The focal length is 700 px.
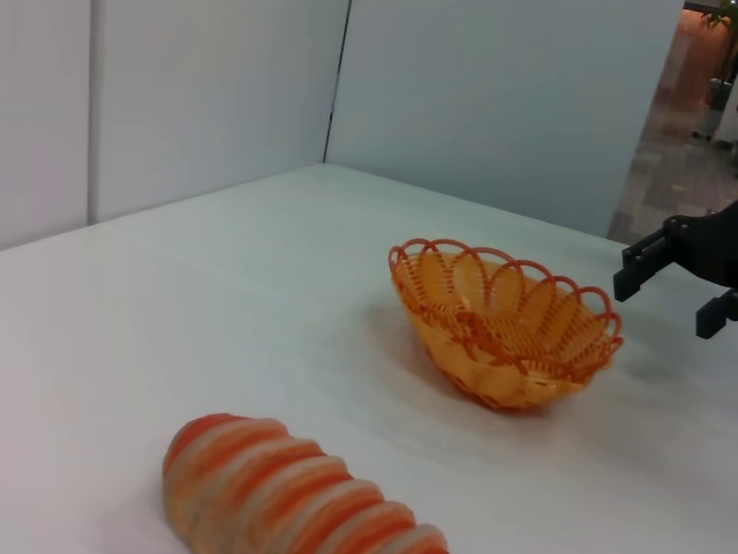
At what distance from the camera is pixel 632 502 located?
0.36 meters

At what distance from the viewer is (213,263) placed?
544mm

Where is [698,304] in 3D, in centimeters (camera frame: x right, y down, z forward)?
(31.4, 2.2, 66.1)

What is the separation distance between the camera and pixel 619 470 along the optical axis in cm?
38.1

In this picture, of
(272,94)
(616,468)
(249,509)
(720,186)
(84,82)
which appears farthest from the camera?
(720,186)

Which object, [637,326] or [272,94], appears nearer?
[637,326]

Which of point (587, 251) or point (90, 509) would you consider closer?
point (90, 509)

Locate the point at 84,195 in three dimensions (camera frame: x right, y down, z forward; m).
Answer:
(-0.212, -0.065, 0.542)

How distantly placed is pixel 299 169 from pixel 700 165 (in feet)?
7.77

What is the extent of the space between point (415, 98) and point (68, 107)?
480 millimetres

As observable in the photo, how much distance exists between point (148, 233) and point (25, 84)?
6.10 inches

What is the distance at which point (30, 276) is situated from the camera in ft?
1.53

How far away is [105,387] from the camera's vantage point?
0.37 metres

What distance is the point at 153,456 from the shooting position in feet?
1.06

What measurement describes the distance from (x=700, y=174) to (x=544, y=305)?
259.3cm

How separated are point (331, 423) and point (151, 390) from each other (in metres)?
0.10

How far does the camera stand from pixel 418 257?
50.4 centimetres

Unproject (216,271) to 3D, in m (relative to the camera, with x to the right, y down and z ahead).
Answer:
(-0.110, -0.006, 0.531)

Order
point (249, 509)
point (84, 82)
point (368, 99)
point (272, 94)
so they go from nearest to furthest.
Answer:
1. point (249, 509)
2. point (84, 82)
3. point (272, 94)
4. point (368, 99)

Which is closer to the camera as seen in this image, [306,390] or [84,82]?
[306,390]

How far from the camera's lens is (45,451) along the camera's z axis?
313 millimetres

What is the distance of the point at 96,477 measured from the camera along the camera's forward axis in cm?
30.4

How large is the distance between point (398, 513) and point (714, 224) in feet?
1.12
